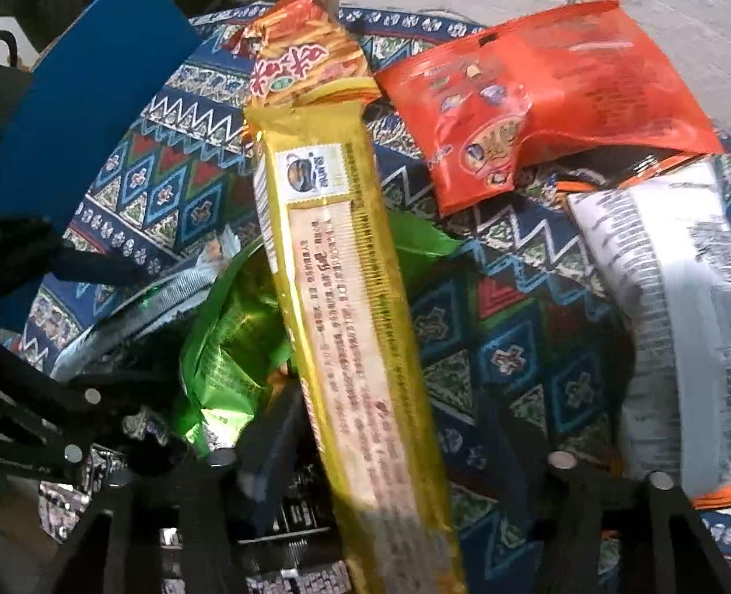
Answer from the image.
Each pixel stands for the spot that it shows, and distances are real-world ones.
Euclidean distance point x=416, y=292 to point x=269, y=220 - 83mm
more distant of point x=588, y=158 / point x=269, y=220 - point x=588, y=158
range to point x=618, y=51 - 103mm
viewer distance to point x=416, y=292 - 157mm
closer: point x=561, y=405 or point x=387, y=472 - point x=387, y=472
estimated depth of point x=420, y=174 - 169mm
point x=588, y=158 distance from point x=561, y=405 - 117mm
